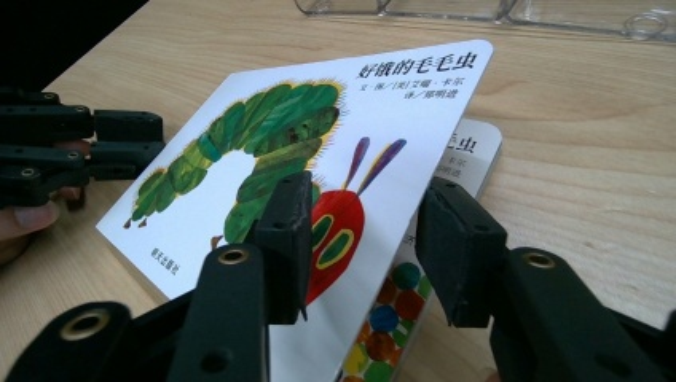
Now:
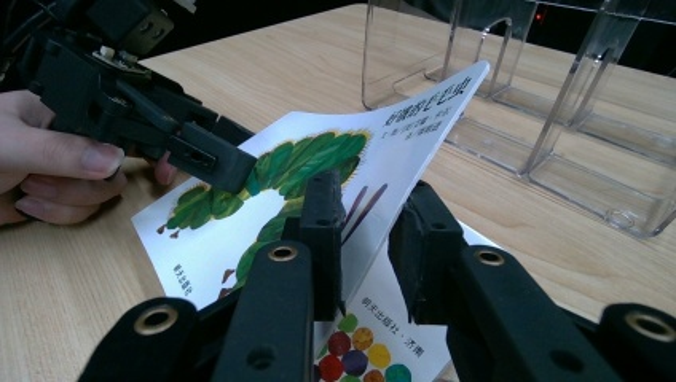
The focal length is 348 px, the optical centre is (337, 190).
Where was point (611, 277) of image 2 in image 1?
[639, 111]
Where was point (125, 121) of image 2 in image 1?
moved
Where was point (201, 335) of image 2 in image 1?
on the gripper
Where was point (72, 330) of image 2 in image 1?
hidden
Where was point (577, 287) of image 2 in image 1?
[592, 139]
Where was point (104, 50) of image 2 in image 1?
out of view
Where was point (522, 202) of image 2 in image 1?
[506, 55]
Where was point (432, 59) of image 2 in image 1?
out of view
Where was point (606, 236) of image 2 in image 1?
[627, 57]
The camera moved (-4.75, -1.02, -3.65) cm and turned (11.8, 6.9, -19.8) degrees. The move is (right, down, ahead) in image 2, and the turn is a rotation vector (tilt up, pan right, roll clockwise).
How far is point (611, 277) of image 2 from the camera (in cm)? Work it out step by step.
Match in image 1: (639, 111)
Lens distortion: small
Corrected for the turn = (639, 111) rotated by (-11.8, -6.9, 19.8) degrees = (570, 277)
Parallax in x = 570 − 611 = -41 px
Pixels from centre = 570 − 337 = 233 px
Depth = (focal length × move right − pixels from centre × move ahead) ÷ parallax = (348 × (-4.75) − 233 × (-3.65)) ÷ (-41) = (-1653 − (-850.45)) ÷ (-41) = -802.55 ÷ (-41) = 19.6 cm
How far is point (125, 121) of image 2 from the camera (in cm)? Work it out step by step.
Match in image 1: it moved, so can't triangulate
Depth ≈ 16.6 cm
